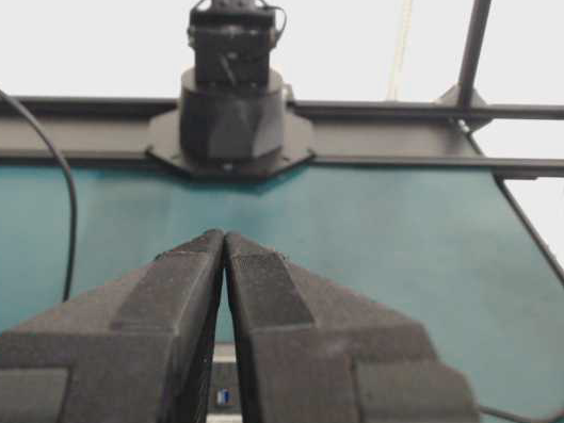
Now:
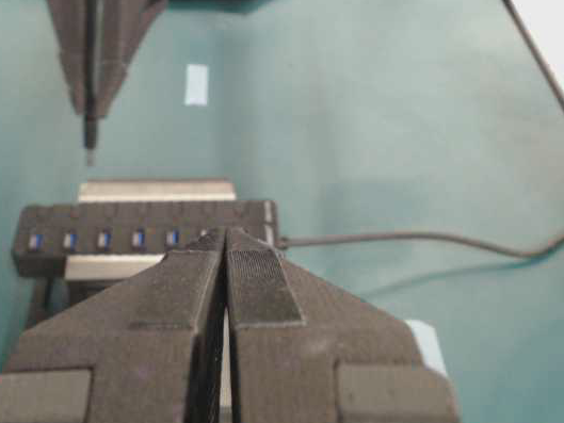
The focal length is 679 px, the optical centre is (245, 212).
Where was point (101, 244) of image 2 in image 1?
hidden
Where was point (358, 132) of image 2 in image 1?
hidden
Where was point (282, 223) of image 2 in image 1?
hidden
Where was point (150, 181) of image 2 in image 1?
hidden
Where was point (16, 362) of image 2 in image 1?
on the gripper
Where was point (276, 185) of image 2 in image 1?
hidden
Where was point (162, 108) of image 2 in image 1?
hidden
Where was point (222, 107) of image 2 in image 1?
hidden
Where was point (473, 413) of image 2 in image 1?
out of view
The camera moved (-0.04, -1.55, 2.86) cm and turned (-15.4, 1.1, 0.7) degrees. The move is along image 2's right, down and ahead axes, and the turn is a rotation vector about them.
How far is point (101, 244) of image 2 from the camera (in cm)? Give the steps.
In image 1: hidden, so can't triangulate
Estimated depth: about 42.6 cm
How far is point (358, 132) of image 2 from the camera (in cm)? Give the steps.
In image 1: hidden, so can't triangulate
Estimated depth: about 59.1 cm
